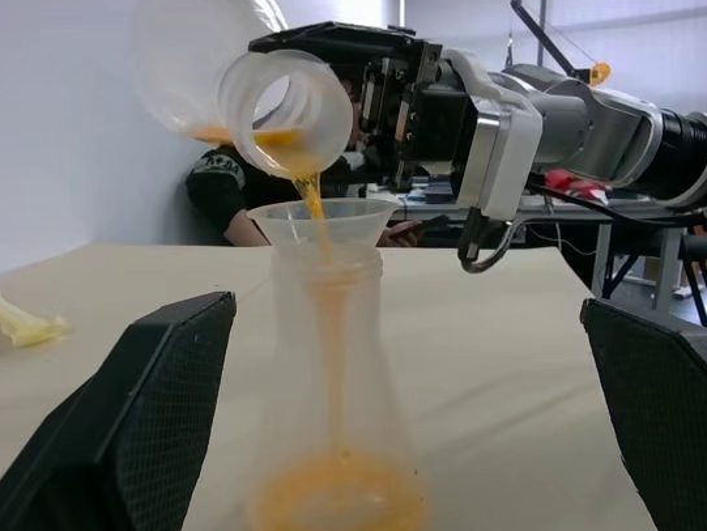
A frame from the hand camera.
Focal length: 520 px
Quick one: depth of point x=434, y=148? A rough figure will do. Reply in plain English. The z-distance from the camera to point x=434, y=148 is 23 centimetres.
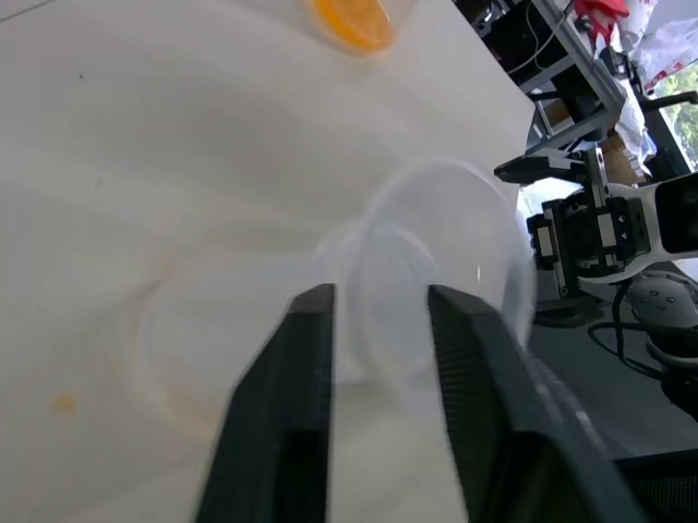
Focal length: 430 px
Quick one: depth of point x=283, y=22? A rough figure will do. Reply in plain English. The z-distance from the camera to point x=283, y=22 is 33 centimetres.
